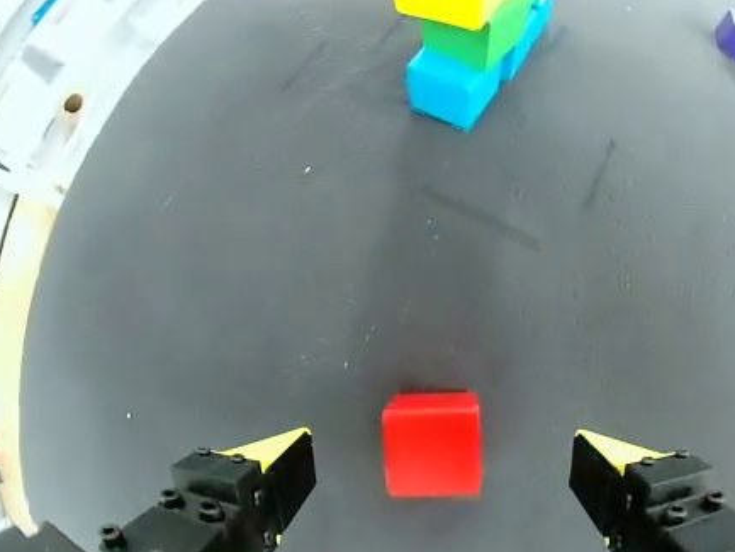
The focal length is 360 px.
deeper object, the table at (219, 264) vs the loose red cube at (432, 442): table
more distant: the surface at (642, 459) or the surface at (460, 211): surface at (460, 211)
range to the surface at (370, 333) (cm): 14.0
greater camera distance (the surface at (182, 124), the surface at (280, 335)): surface at (182, 124)
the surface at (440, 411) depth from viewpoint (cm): 10.1
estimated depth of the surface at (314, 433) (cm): 13.8
